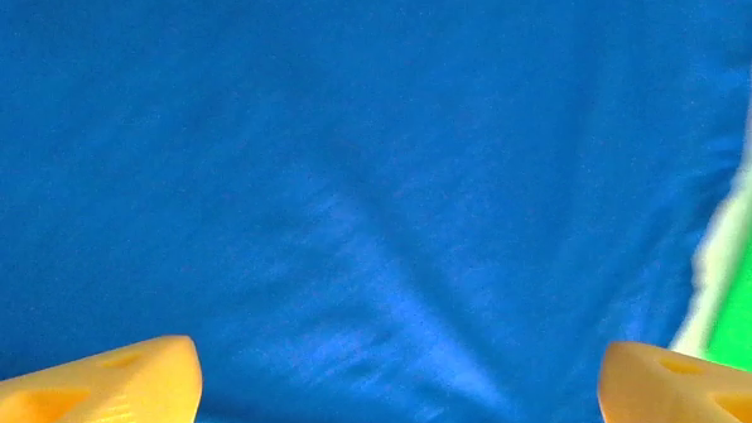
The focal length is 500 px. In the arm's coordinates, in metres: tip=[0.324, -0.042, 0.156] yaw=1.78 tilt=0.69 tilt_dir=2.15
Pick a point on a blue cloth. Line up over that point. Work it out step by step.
Blue cloth: at (394, 140)
Going straight down, the gripper lands at: (188, 204)
Offset right in the image: about 0.104 m
Offset up in the image: about 0.019 m
Image right, in the arm's axes = (cos(yaw), sin(yaw)) = (cos(1.78), sin(1.78)) = (-0.208, 0.978)
Image up, in the arm's axes = (-sin(yaw), cos(yaw)) = (-0.978, -0.208)
Move = offset right * image right + offset up * image up = 0.104 * (-0.208, 0.978) + 0.019 * (-0.978, -0.208) = (-0.040, 0.098) m
Goal = tip + move = (0.324, -0.042) + (-0.040, 0.098) = (0.284, 0.056) m
Distance to move = sqrt((-0.040)^2 + 0.098^2) = 0.106 m
Already lined up (within 0.02 m)? 0.106 >= 0.02, so no
